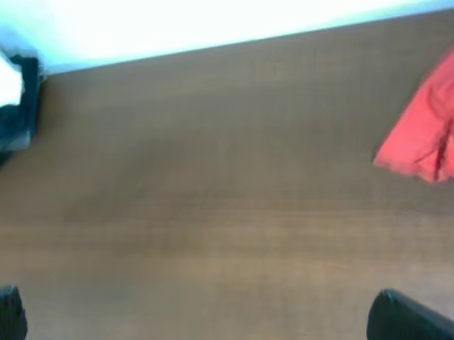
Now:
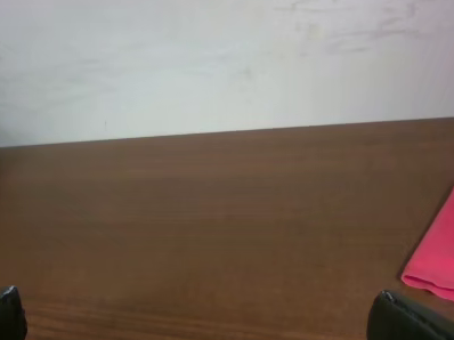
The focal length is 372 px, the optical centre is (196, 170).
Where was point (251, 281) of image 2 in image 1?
[282, 171]
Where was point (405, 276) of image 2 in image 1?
[376, 160]
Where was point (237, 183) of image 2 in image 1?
[264, 94]
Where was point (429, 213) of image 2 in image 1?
[399, 111]
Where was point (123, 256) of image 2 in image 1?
[197, 161]
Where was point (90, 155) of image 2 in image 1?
[140, 75]
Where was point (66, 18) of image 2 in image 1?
out of view
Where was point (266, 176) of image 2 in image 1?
[285, 85]
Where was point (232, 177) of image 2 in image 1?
[259, 89]
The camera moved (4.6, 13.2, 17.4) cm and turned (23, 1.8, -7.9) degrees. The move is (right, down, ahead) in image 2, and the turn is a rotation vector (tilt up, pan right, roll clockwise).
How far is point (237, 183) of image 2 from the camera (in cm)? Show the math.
Same point in image 1: (264, 94)
Lens distortion: small
With the camera's turn undone = (264, 94) rotated by (-23, -1.8, 7.9) degrees = (252, 254)
Shift in y = 254 - 183 = 71 px
Pixels from centre = 254 - 170 = 84 px
Depth = (focal length * move down - pixels from centre * move ahead) / shift = (372 * 13.2 - 84 * 17.4) / 71 = (4910.4 - 1461.6) / 71 = 3448.8 / 71 = 48.6 cm
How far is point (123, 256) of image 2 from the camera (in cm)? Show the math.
Same point in image 1: (197, 161)
Lens distortion: small
With the camera's turn undone = (197, 161) rotated by (-23, -1.8, 7.9) degrees = (175, 316)
Shift in y = 316 - 256 = 60 px
Pixels from centre = 316 - 170 = 146 px
Depth = (focal length * move down - pixels from centre * move ahead) / shift = (372 * 13.2 - 146 * 17.4) / 60 = (4910.4 - 2540.4) / 60 = 2370 / 60 = 39.5 cm
